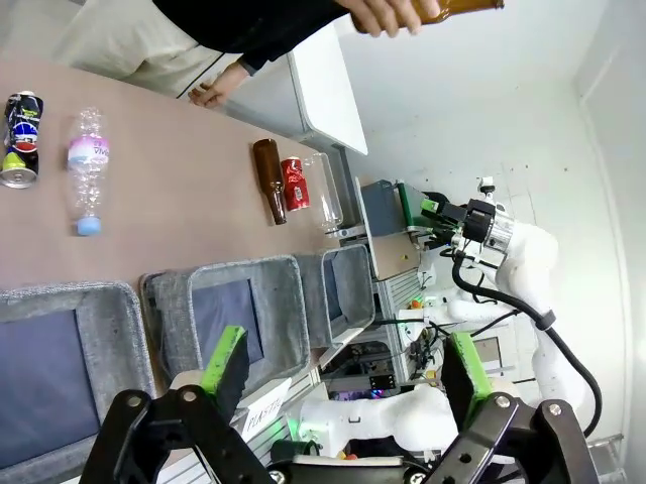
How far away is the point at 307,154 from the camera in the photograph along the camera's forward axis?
1079 mm

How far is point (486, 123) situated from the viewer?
329.9 centimetres

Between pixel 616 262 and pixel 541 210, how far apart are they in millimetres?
947

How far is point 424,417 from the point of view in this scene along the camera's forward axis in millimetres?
770

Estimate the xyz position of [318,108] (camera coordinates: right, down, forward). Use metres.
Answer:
(-0.016, -0.497, 1.244)

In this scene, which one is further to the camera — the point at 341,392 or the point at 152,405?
the point at 341,392

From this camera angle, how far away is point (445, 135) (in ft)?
11.465

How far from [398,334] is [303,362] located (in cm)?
132.1

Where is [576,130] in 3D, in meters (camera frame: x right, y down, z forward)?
(2.508, -1.155, 2.871)

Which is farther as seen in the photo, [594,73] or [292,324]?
[594,73]

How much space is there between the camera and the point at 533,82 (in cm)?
286.4

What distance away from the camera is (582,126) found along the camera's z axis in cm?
283.6

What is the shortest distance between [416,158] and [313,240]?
116.80 inches

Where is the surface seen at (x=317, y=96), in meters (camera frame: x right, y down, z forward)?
(-0.020, -0.551, 1.257)

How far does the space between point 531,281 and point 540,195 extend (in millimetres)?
3006

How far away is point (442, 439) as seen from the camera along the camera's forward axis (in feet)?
2.525

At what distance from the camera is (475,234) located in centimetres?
76.3

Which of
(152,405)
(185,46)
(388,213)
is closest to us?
(152,405)

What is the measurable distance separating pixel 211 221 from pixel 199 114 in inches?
8.75

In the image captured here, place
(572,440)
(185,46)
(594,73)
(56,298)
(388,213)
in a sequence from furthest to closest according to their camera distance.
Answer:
(594,73) → (388,213) → (185,46) → (56,298) → (572,440)

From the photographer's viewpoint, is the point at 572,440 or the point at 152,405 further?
the point at 152,405

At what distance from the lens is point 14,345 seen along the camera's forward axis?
0.954 feet

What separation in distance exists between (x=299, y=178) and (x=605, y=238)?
333.3 centimetres
